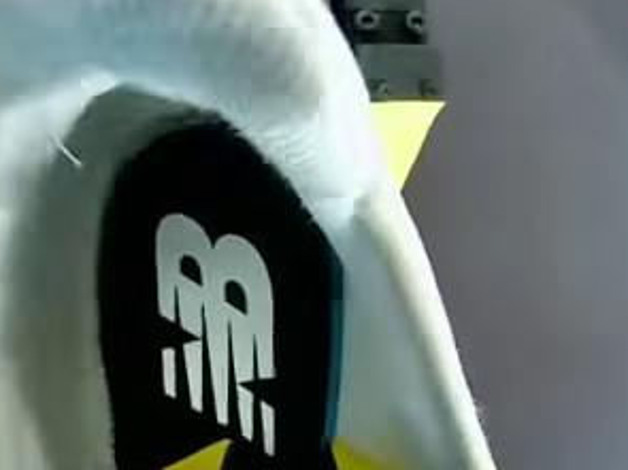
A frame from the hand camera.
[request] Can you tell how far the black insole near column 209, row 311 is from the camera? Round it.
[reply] Relative to the camera, the black insole near column 209, row 311 sits at a depth of 10 cm.
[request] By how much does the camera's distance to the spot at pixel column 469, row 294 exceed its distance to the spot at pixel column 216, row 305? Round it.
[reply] The extra depth of the spot at pixel column 469, row 294 over the spot at pixel column 216, row 305 is 5 cm.
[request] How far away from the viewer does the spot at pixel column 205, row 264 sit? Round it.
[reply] The distance between the camera and the spot at pixel column 205, row 264 comes out to 10 cm.
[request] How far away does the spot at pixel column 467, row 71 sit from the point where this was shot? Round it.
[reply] In camera coordinates, the spot at pixel column 467, row 71 has a depth of 16 cm.
